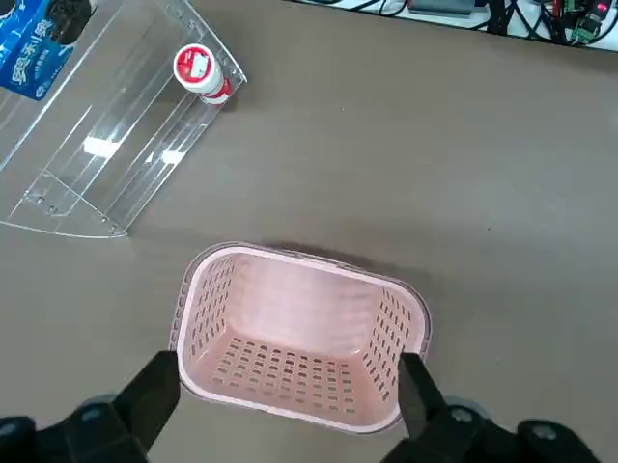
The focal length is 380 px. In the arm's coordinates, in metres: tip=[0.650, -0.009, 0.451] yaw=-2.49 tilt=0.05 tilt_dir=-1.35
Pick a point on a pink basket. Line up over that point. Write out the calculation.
Pink basket: at (300, 260)
Going straight down, the gripper lands at: (302, 260)
Offset right in the picture ≈ -0.002 m
Offset up in the picture ≈ 0.000 m
Picture right, in the arm's axes = (cos(yaw), sin(yaw)) = (cos(-2.49), sin(-2.49)) = (-0.795, -0.606)
Picture up, in the arm's axes = (-sin(yaw), cos(yaw)) = (0.606, -0.795)
Move = offset right · picture right + offset up · picture up = -0.002 · (-0.795, -0.606) + 0.000 · (0.606, -0.795) = (0.002, 0.001) m
Goal = tip + move = (0.650, -0.009) + (0.002, 0.001) = (0.652, -0.008) m
Length of the move = √(0.002² + 0.001²) = 0.002 m
Already lined up (within 0.02 m)? 0.002 < 0.02, so yes
